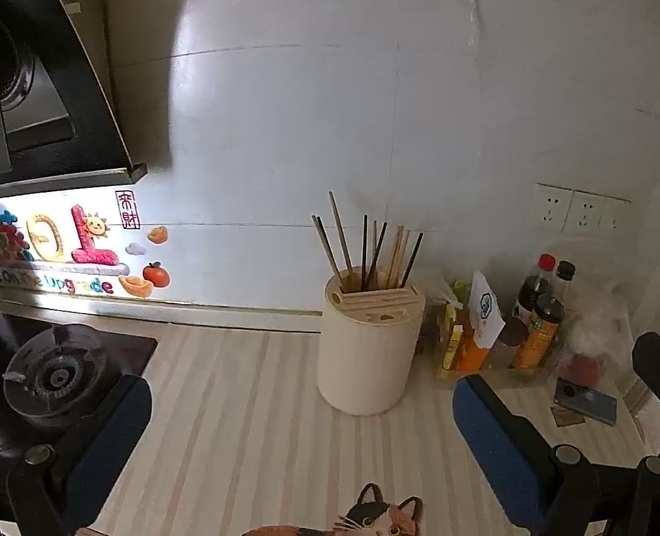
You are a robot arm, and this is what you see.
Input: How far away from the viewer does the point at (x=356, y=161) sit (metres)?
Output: about 0.526 metres
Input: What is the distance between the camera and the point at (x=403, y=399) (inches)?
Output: about 22.4 inches
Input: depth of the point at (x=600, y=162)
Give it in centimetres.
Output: about 49.6 centimetres
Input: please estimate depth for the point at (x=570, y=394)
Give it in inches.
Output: about 21.7 inches
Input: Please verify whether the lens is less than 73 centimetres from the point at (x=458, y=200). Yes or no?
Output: yes
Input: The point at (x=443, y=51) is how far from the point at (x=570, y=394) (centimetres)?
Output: about 62.2 centimetres
